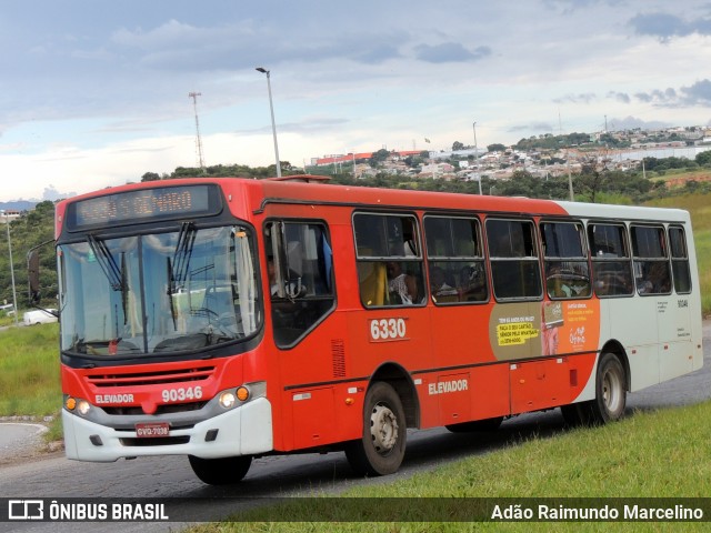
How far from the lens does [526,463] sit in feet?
38.3

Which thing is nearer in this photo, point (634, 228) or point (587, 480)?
point (587, 480)

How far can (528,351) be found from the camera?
16062mm

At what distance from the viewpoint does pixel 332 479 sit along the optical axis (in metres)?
13.3

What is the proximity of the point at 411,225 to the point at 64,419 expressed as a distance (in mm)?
4336

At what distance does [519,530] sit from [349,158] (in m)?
66.3

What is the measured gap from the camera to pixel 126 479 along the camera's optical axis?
14906 mm

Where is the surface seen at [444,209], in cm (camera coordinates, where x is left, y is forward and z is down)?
(-103, 1488, -66)

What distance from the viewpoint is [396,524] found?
349 inches

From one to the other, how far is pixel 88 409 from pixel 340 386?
7.92 feet

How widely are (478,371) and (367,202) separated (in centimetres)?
267

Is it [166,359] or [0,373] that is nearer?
[166,359]

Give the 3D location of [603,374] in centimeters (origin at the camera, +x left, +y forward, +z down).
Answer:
(-340, 1775, 149)

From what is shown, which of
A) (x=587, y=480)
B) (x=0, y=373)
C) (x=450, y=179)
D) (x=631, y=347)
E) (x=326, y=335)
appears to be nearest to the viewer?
(x=587, y=480)

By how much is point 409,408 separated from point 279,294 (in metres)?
2.55

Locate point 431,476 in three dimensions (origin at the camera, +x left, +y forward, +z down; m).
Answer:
(-0.68, 11.55, 1.88)

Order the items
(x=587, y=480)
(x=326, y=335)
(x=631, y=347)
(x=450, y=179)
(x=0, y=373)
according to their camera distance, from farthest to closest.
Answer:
(x=450, y=179) → (x=0, y=373) → (x=631, y=347) → (x=326, y=335) → (x=587, y=480)

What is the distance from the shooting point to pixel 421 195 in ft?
47.9

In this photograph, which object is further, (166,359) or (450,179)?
(450,179)

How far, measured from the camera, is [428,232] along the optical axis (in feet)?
47.4

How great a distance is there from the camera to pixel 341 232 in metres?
13.1

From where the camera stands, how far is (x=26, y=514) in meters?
12.0

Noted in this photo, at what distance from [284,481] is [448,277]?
2.98 metres
